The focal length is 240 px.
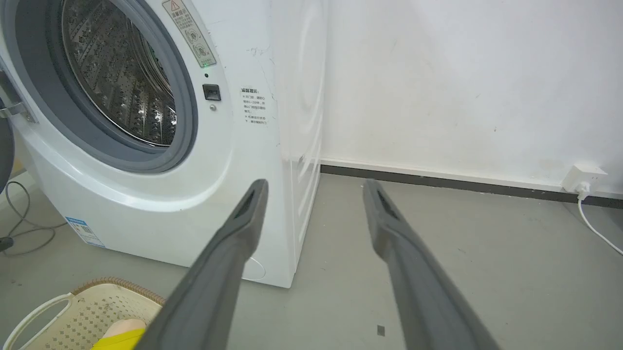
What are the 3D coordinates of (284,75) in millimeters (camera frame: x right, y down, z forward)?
(-34, -129, 318)

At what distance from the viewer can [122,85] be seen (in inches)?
20.79

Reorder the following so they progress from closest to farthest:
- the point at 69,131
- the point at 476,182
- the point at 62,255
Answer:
the point at 69,131 < the point at 62,255 < the point at 476,182

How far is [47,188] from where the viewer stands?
531mm

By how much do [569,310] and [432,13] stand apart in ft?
2.689

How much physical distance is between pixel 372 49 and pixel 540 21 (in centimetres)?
43.2

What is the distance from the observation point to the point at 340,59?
734 mm

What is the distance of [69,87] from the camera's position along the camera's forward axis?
0.456 meters

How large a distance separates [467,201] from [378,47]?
60.9 centimetres

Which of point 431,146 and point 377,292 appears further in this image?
point 431,146

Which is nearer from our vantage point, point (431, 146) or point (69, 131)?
point (69, 131)

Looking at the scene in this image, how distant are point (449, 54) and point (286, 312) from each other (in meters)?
0.808

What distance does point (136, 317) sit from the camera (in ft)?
1.587

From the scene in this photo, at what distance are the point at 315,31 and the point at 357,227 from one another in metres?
0.550

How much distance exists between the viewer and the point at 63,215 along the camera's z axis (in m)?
0.588

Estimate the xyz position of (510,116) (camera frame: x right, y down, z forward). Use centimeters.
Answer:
(62.5, -17.3, 72.8)

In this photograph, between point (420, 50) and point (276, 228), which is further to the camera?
point (420, 50)

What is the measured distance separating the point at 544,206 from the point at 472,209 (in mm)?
275

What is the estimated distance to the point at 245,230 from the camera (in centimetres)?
8.3

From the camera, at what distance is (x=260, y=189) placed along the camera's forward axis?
103 mm

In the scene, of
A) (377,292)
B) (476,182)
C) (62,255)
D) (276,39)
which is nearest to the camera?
(276,39)

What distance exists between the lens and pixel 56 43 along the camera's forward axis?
0.414m

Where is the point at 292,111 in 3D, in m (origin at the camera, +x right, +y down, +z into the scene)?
(-0.028, -0.098, 0.387)
